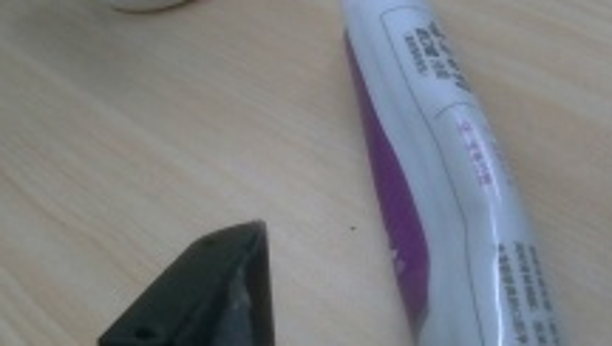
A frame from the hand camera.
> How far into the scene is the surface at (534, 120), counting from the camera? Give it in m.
The depth is 0.182m.
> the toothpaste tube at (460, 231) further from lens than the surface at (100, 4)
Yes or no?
no
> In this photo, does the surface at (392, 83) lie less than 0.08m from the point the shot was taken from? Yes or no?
no
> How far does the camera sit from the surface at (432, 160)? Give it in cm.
Roughly 14.9cm from the viewpoint.
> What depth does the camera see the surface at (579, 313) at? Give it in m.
I'd say 0.141m.
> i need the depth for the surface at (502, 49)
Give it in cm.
It's 20.3cm away.
